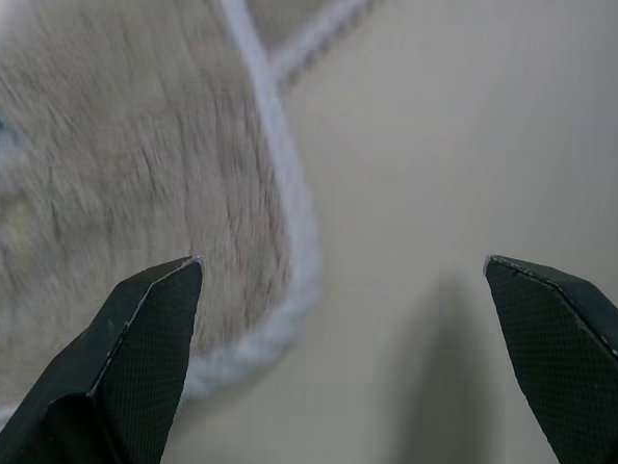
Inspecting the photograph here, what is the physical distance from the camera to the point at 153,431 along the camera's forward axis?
0.231 ft

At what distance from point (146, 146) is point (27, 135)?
0.039 metres

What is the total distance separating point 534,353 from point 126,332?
76 millimetres

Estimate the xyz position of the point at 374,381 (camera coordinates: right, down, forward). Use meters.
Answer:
(0.017, 0.039, 0.107)

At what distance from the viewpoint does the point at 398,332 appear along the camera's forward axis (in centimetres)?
11.1

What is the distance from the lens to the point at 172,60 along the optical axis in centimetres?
13.9

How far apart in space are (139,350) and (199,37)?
120 mm

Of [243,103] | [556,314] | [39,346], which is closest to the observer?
[556,314]

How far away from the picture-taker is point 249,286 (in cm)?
10.6

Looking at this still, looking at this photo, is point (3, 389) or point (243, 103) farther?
point (243, 103)

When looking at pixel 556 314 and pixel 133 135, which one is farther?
pixel 133 135

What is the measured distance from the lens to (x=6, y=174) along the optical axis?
0.116 meters

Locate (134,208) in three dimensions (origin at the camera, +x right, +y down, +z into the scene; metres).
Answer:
(-0.047, -0.006, 0.111)

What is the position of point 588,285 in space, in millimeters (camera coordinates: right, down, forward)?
(51, 10, 74)

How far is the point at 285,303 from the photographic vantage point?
0.106 meters

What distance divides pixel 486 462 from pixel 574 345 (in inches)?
1.97

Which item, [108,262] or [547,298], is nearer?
[547,298]

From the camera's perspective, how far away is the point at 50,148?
11.8cm

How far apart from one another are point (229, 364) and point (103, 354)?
0.143ft

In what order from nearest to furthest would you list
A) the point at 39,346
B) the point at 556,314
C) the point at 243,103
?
the point at 556,314
the point at 39,346
the point at 243,103

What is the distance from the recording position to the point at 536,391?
8.0cm

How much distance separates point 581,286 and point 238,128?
0.310 feet

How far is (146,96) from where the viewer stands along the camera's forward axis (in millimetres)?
128
